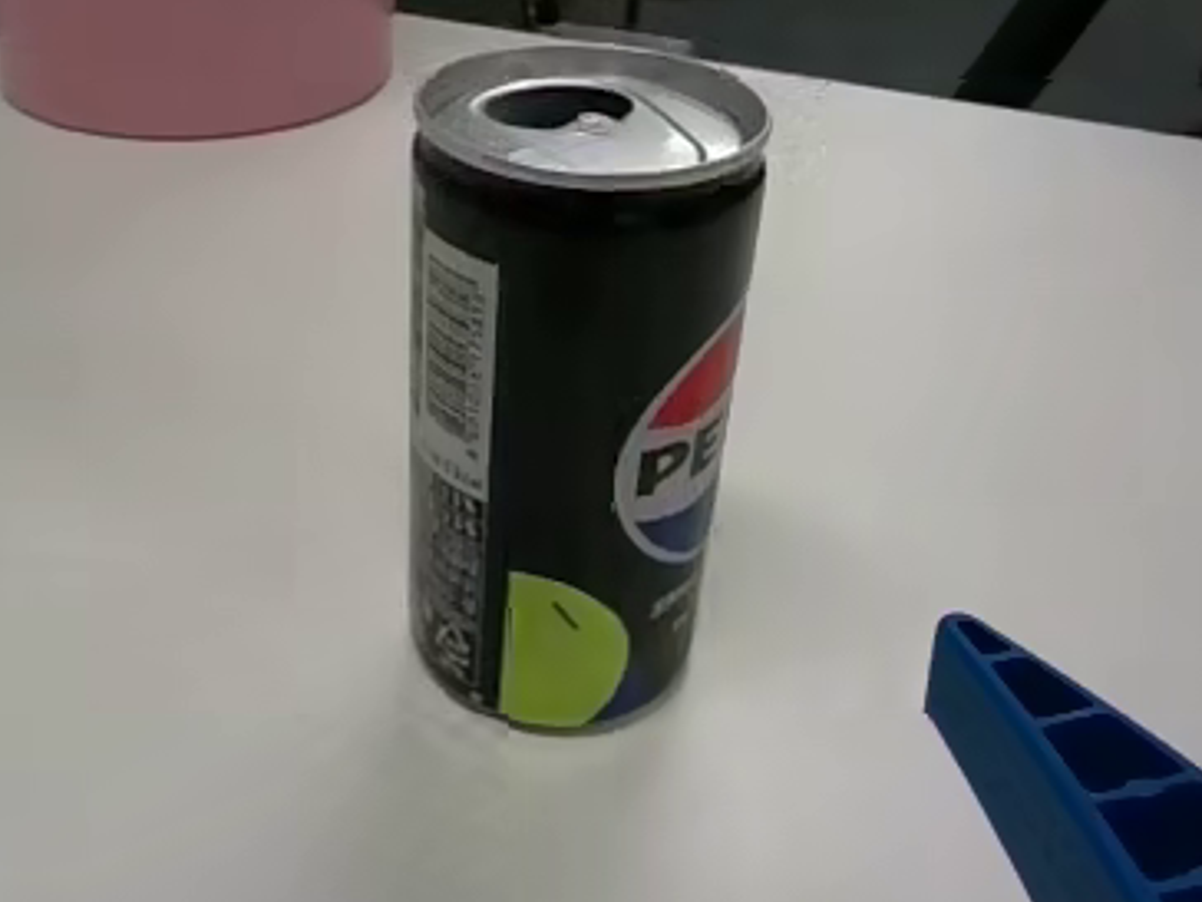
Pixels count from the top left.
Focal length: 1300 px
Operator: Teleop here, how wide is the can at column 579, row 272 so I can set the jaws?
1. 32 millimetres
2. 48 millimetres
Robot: 2
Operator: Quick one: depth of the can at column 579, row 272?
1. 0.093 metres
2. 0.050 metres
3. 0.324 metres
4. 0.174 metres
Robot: 4
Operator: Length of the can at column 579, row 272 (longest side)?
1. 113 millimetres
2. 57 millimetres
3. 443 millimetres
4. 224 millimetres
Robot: 1
